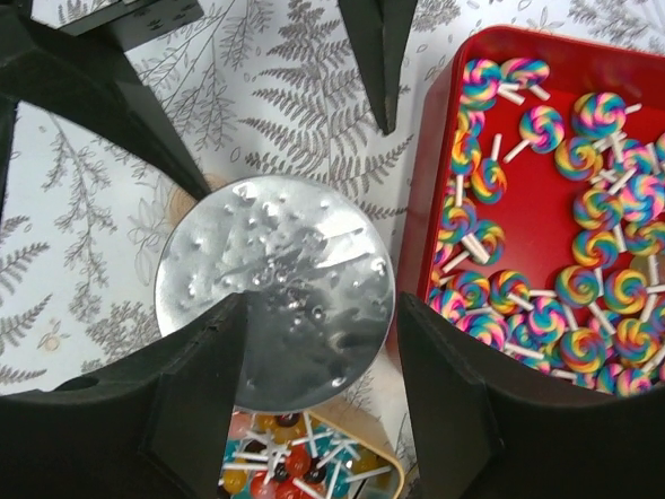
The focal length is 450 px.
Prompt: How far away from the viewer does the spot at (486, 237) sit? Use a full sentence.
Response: The picture puts the spot at (486, 237) at a depth of 0.26 m.

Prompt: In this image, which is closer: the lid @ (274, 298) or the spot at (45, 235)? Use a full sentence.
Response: Looking at the lid @ (274, 298) and the spot at (45, 235), the camera sits closer to the lid @ (274, 298).

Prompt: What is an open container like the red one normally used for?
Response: It is normally used for holding and storing small items.

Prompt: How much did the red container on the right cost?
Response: The photo doesn't show what the red container cost, so I can't tell.

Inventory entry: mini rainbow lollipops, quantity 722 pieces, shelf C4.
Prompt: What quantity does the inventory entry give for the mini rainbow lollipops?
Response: 722 pieces

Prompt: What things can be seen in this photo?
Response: Swirly lollipops, other small round candies on sticks, a dented metal disc, a red container, a pale yellowish container, a fern-patterned surface and black gripper parts.

